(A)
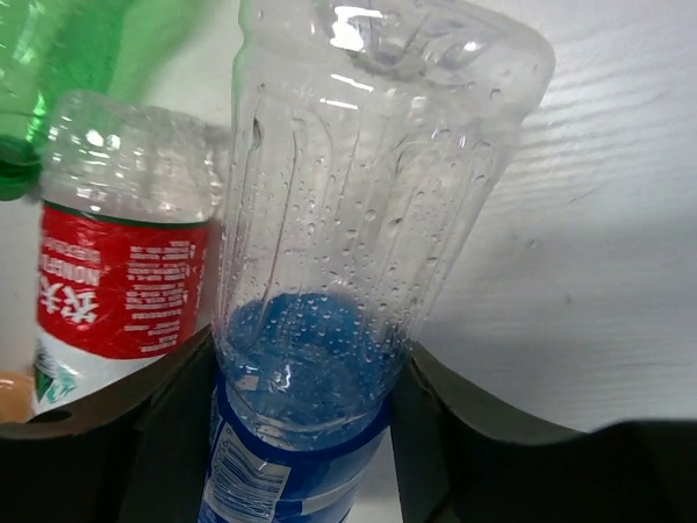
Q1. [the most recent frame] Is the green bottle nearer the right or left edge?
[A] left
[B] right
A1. [A] left

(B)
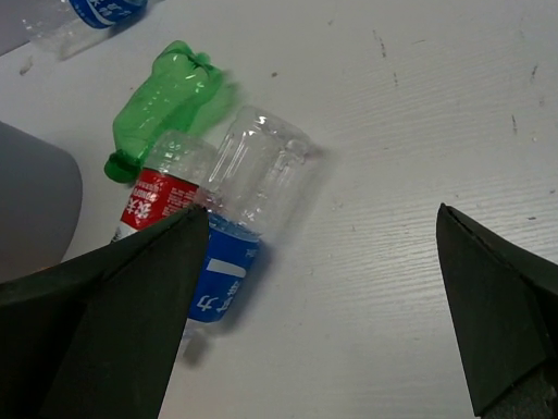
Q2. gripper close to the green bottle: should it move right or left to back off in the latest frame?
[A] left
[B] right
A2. [B] right

